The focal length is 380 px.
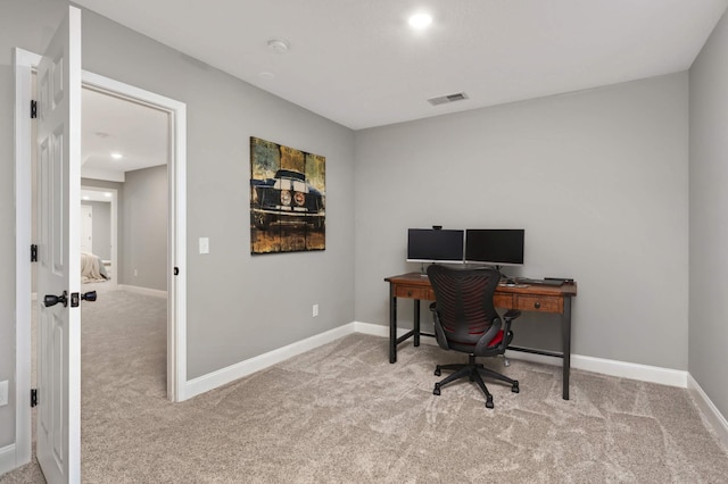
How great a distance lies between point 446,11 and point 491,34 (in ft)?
1.32

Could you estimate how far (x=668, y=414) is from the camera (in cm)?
247

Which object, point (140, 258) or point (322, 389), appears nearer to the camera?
point (322, 389)

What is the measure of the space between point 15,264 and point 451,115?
3606 mm

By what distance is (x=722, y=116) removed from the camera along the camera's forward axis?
2184 mm

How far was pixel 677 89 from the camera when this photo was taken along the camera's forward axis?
2.91m

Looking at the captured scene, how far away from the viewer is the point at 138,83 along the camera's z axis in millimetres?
2377

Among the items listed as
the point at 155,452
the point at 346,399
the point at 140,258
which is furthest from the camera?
the point at 140,258

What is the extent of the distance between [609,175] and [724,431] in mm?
1932

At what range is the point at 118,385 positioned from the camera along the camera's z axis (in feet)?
9.46

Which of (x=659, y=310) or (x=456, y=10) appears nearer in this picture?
(x=456, y=10)

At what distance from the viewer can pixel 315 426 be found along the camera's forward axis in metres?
2.31

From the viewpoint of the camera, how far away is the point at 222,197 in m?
2.95

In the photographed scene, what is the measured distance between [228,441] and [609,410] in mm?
2434

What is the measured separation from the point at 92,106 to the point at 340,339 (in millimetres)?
3542

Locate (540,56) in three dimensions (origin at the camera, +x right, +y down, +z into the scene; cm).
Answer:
(123, -130, 264)

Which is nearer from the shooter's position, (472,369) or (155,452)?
(155,452)

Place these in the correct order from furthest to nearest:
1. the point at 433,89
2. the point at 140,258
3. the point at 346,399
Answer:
1. the point at 140,258
2. the point at 433,89
3. the point at 346,399

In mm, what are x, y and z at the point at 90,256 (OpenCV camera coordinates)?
(-6330, 329, 8758)

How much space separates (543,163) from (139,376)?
3924 millimetres

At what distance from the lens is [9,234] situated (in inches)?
74.5

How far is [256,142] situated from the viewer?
126 inches

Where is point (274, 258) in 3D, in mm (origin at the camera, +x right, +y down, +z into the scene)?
(-813, 150, 3445)
